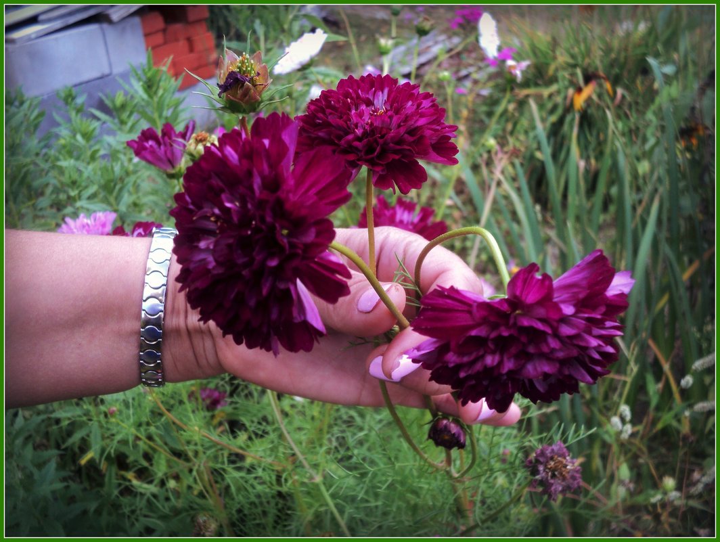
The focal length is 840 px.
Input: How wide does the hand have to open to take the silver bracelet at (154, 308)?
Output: Approximately 0.009 meters
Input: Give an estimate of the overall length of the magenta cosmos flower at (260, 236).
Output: Approximately 0.067 meters
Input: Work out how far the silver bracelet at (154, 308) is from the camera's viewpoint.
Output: Approximately 0.343 meters
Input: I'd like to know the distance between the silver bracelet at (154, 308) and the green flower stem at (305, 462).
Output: Approximately 0.093 meters
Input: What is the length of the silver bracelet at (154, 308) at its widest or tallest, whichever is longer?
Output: Approximately 0.065 meters
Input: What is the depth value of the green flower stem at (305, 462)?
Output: Approximately 0.361 meters
